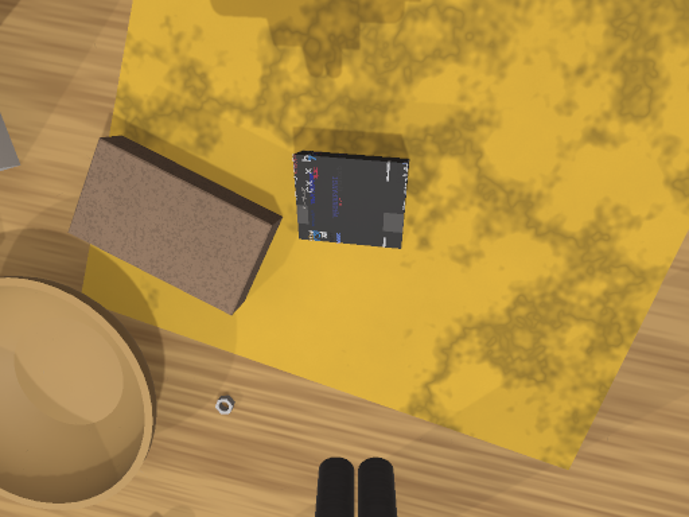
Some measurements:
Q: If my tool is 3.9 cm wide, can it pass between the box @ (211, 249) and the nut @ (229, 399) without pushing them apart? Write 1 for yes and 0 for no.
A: 1
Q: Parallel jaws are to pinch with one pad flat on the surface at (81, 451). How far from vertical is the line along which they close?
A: 36 deg
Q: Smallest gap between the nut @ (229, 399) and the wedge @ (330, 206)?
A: 10.8 cm
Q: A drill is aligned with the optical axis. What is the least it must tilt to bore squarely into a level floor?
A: 17 deg
